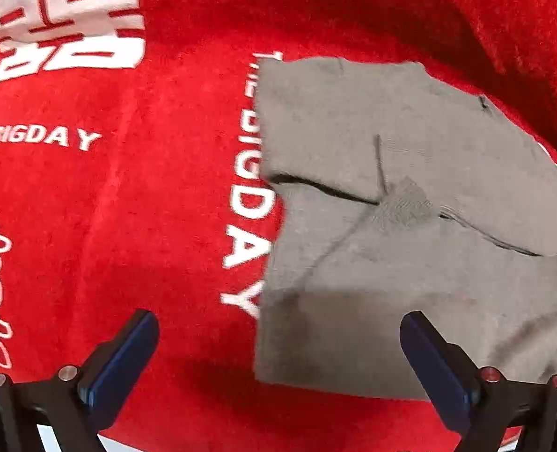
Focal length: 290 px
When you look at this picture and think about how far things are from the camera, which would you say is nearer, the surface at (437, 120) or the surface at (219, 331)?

surface at (219, 331)

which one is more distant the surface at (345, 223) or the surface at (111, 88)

surface at (111, 88)

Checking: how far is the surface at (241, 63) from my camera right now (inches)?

12.3

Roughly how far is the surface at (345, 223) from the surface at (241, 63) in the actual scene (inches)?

9.2

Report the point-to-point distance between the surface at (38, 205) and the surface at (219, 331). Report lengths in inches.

9.4

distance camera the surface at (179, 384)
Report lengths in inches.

8.0

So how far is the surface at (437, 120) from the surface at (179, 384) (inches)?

15.0

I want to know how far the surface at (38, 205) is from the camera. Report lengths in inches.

9.1

